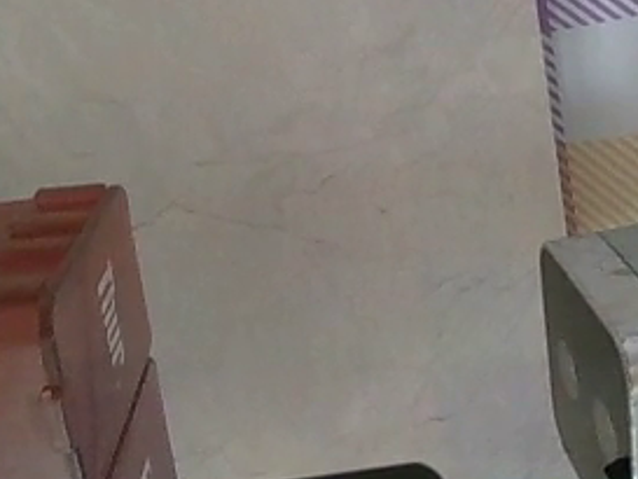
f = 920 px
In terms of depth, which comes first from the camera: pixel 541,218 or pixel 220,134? pixel 220,134
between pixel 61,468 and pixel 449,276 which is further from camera pixel 449,276
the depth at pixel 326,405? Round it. 0.38 metres
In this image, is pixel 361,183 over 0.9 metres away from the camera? no
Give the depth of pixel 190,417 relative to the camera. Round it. 0.31 metres
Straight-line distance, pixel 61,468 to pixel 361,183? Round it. 0.31 metres
